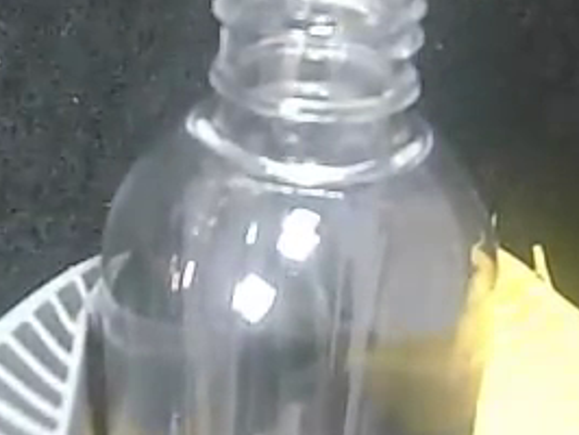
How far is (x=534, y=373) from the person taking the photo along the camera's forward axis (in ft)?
0.352

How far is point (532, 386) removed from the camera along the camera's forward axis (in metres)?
0.105

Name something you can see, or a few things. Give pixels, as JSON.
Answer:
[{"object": "clear held bottle", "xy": [314, 135]}]

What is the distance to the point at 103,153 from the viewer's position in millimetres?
172

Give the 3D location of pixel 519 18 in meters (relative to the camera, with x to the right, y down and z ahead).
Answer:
(0.042, -0.036, 0.178)

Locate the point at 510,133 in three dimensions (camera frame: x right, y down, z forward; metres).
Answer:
(0.040, -0.015, 0.180)

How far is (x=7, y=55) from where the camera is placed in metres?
0.169

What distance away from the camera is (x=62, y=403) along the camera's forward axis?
10.2cm

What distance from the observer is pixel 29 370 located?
0.346ft

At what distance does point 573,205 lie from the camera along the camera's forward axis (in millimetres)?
183

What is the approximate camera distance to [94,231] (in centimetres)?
17.4
